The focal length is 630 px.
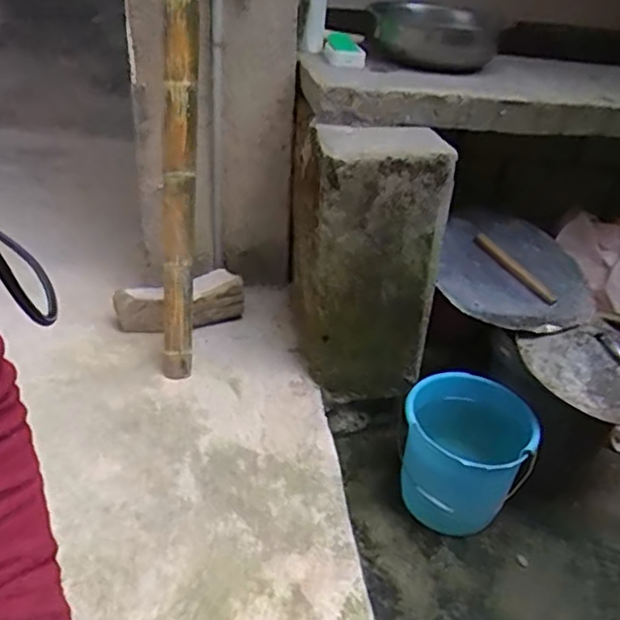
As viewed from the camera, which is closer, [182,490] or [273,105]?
[182,490]

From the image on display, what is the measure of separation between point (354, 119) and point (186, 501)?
0.861 meters

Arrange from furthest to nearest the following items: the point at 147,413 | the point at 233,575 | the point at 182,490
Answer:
the point at 147,413 > the point at 182,490 > the point at 233,575

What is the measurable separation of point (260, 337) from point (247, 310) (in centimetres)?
12.3

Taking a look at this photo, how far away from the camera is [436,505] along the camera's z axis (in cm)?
137.1

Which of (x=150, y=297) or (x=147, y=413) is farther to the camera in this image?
(x=150, y=297)

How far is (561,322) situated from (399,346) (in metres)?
0.418

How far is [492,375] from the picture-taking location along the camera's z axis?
61.03 inches

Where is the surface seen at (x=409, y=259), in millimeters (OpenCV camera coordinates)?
(225, -114, 1423)

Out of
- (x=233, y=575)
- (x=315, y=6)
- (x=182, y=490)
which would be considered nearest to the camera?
(x=233, y=575)

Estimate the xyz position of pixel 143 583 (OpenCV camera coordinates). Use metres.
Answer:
(-0.266, 0.438, 1.014)

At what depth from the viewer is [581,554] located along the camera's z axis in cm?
144.4

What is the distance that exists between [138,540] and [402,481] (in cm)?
62.6

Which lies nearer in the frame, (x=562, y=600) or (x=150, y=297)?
(x=562, y=600)

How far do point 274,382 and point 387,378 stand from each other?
28.4 centimetres

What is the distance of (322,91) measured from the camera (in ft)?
4.538

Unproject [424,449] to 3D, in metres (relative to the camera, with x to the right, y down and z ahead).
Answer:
(0.239, 0.291, 1.319)

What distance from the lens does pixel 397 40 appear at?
165.4 centimetres

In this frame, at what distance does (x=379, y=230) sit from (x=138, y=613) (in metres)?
0.855

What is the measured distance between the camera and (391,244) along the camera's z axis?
4.569 ft

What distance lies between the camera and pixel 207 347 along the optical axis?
1.586m

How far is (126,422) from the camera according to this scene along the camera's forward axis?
133.0cm

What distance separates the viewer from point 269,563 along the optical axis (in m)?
1.106
